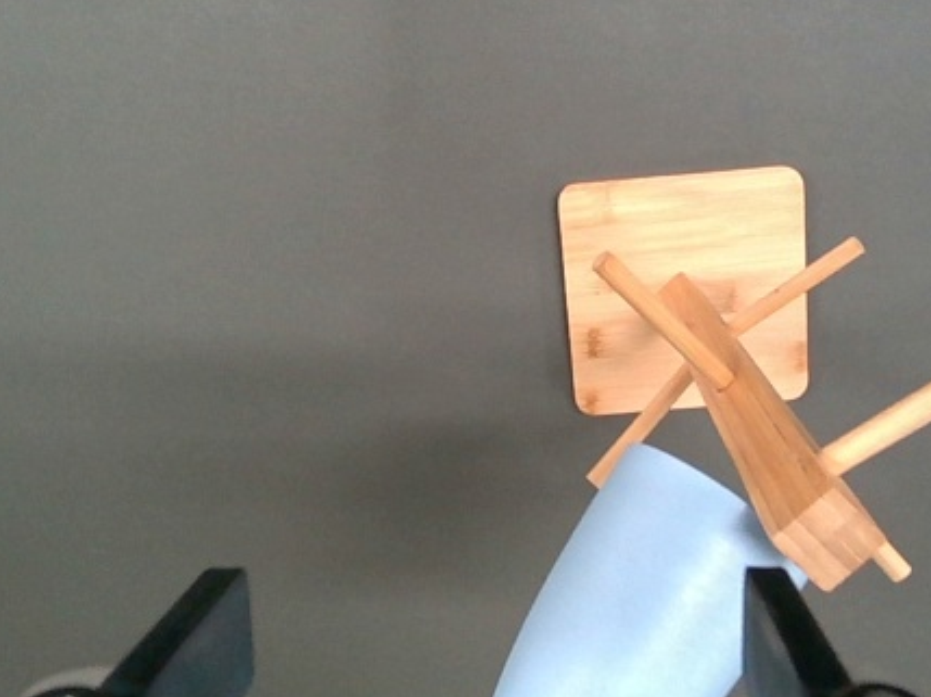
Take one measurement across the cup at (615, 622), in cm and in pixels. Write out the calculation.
Actual span ≈ 6.9 cm
Edge pixels: (546, 576), (725, 696)
Apparent span = √((725 - 546)² + (696 - 576)²) = 216 px
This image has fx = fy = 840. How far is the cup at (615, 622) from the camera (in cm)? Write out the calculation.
Distance = focal length · actual span / apparent span = 840 · 6.9 / 216 = 26.8 cm
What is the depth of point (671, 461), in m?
0.28
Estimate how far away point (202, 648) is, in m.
0.13
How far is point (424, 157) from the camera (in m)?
0.56
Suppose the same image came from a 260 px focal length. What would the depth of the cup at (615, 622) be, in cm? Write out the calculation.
Distance = focal length · actual span / apparent span = 260 · 6.9 / 216 = 8.3 cm
